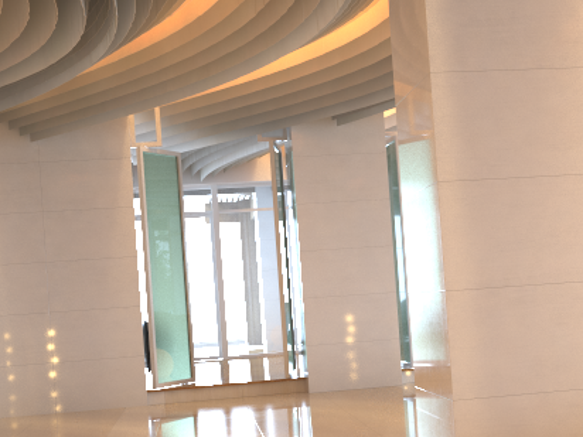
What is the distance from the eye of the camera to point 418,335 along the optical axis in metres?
8.05

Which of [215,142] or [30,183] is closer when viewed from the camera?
[30,183]

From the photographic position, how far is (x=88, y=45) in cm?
1172

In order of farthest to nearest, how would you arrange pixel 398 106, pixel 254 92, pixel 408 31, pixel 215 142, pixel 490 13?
pixel 215 142 → pixel 254 92 → pixel 398 106 → pixel 408 31 → pixel 490 13

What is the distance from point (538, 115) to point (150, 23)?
16.5ft

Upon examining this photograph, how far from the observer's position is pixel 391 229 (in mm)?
16774

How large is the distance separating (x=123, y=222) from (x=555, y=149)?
33.8 feet

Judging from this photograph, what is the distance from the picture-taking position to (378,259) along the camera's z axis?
16.7 meters

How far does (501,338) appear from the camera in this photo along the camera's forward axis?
709 centimetres

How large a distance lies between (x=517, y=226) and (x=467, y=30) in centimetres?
116

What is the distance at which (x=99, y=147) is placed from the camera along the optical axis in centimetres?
1684

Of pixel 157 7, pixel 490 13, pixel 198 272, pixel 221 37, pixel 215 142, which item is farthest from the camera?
pixel 198 272

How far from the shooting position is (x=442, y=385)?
7.33 m

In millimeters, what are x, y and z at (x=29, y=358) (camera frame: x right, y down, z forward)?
(-3329, 1806, 16589)

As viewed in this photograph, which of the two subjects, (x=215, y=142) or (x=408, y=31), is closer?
(x=408, y=31)

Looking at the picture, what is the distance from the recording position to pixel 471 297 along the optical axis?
23.3 feet

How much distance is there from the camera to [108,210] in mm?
16789

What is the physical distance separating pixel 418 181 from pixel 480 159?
0.66 metres

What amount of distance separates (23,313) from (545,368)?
10707mm

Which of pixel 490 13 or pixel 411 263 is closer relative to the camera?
pixel 490 13

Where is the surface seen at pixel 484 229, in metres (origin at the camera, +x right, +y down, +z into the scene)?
(1.10, 0.06, 7.12)

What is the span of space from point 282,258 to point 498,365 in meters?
10.3

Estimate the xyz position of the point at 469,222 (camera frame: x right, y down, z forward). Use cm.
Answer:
(101, 2, 712)
